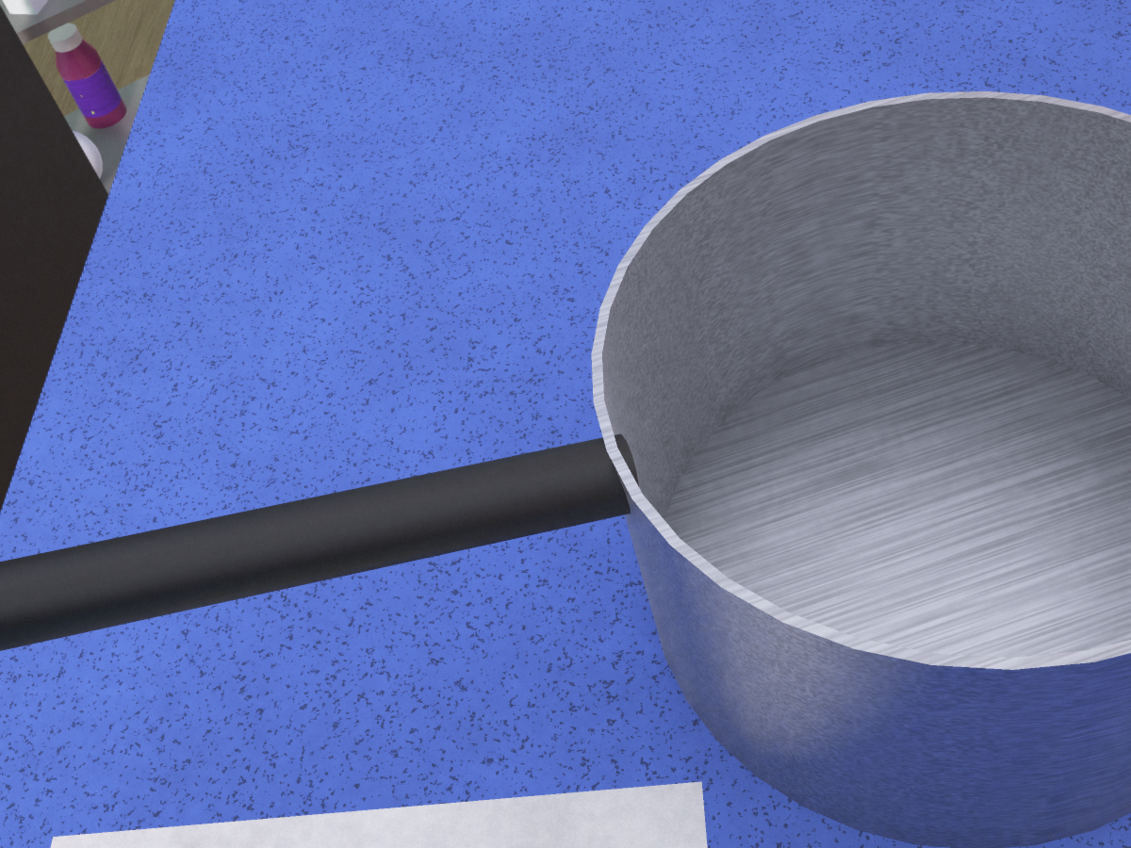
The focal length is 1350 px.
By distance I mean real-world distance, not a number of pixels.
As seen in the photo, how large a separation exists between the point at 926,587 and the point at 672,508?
0.297 ft

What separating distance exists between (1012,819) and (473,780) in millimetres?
162

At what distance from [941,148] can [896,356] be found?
0.304ft

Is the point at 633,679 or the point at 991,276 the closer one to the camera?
the point at 633,679

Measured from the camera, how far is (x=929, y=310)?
48.9 centimetres

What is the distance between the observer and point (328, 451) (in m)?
0.52

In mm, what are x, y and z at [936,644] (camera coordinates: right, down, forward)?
(117, 69, 427)

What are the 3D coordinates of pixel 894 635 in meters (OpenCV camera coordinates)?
(0.105, 0.067, 0.431)

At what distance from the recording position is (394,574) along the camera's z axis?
483 millimetres

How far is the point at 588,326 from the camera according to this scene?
54.2 centimetres

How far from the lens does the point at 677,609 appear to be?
36.8 centimetres

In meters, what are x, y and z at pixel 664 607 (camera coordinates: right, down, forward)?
(0.028, 0.052, 0.382)

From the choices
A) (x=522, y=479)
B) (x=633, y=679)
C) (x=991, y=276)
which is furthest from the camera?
(x=991, y=276)

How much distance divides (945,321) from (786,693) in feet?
0.65

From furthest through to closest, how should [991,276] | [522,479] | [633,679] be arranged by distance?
[991,276], [633,679], [522,479]

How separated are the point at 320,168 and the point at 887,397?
0.29 meters

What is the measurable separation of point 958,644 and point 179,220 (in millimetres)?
398

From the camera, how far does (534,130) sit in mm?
623

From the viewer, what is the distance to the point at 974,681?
0.31 meters

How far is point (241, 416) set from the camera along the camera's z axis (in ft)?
1.78

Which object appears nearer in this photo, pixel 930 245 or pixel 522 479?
pixel 522 479

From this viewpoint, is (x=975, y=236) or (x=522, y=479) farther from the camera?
(x=975, y=236)

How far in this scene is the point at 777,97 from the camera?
609 mm
